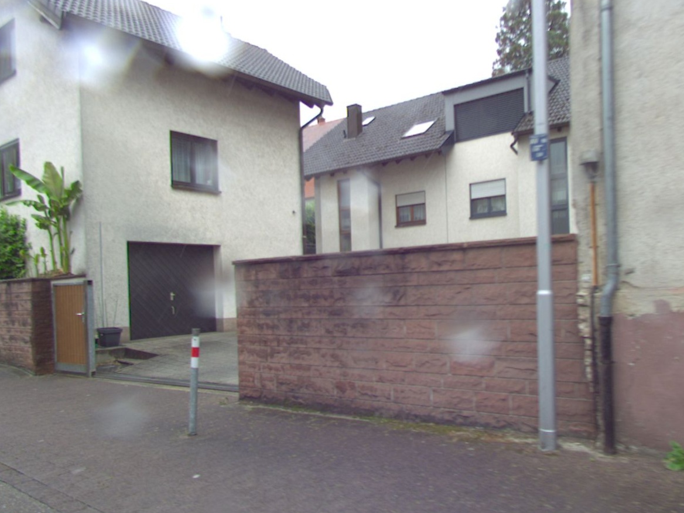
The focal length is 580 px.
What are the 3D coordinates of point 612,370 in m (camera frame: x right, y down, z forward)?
(2.06, 0.85, 4.33)

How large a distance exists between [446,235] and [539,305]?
1753 centimetres

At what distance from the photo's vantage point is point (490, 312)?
205 inches

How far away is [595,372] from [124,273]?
413 inches

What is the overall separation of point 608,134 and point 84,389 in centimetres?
828

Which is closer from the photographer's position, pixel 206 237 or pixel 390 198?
pixel 206 237

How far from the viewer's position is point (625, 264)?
14.4 feet

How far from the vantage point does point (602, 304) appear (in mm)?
4510

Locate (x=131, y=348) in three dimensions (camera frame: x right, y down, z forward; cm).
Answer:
(-437, 188, 1230)

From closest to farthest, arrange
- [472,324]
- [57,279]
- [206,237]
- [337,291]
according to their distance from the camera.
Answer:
1. [472,324]
2. [337,291]
3. [57,279]
4. [206,237]

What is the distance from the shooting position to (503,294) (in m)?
5.10

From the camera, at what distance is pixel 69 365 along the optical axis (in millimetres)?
10392

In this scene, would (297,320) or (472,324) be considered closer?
(472,324)

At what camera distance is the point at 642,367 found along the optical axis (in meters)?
4.23

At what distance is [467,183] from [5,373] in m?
16.1

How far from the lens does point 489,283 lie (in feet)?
17.1

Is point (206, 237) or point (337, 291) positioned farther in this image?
point (206, 237)

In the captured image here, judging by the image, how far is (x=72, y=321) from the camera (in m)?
10.3

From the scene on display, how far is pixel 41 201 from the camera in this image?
12522 mm

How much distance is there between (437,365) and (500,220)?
16199 millimetres

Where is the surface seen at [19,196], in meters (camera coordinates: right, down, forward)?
(-7.51, -1.35, 14.09)

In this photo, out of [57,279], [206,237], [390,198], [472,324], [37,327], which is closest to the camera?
[472,324]

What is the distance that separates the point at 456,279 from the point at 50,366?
332 inches
